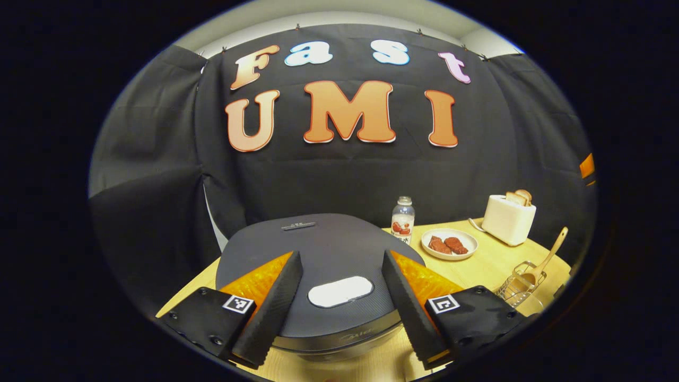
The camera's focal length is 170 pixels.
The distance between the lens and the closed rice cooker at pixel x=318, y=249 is 19 centimetres.
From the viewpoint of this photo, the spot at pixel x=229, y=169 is 76 centimetres away.
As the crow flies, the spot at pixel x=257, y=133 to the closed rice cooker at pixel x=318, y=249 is 70 centimetres.
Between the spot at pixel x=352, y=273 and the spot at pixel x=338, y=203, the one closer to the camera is the spot at pixel x=352, y=273.
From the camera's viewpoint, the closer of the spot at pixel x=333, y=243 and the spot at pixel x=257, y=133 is the spot at pixel x=333, y=243.
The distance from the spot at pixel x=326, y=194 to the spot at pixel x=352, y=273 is 55 centimetres.
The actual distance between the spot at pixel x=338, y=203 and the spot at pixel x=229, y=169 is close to 61 centimetres.
